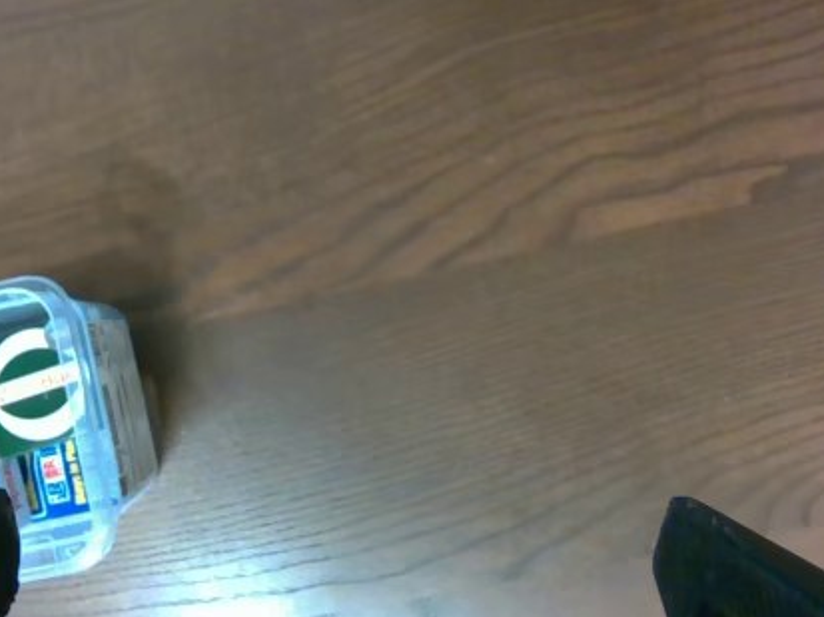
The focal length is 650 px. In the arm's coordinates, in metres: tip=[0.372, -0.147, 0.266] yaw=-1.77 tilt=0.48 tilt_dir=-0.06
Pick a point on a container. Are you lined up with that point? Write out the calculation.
Container: pixel (112, 442)
Spot straight below the gripper: (371, 391)
Gap right in the image ≈ -0.122 m
Gap up in the image ≈ -0.019 m
Image right, in the arm's axes = (cos(yaw), sin(yaw)) = (cos(-1.77), sin(-1.77)) = (-0.198, -0.980)
Image up, in the arm's axes = (-sin(yaw), cos(yaw)) = (0.980, -0.198)
Move = gap right · image right + gap up · image up = -0.122 · (-0.198, -0.980) + (-0.019) · (0.980, -0.198) = (0.006, 0.123) m
New position = tip + move = (0.372, -0.147) + (0.006, 0.123) = (0.378, -0.024) m
Distance to move = √(0.006² + 0.123²) = 0.123 m
Lined up (within 0.02 m)? 0.123 ≥ 0.02, so no
